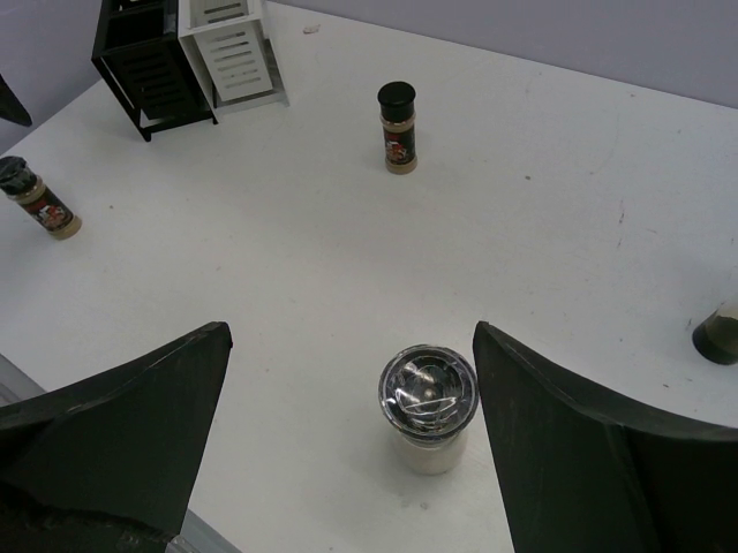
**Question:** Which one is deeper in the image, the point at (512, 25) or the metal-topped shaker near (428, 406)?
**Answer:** The point at (512, 25).

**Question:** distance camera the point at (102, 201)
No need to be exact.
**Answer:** 24 inches.

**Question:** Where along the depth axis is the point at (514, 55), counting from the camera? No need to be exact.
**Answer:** 26 inches.

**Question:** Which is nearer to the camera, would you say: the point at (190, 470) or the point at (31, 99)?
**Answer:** The point at (190, 470).

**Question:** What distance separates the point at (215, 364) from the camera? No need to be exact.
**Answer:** 5 inches.

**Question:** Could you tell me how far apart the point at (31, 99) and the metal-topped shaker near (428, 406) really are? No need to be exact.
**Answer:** 32 inches.

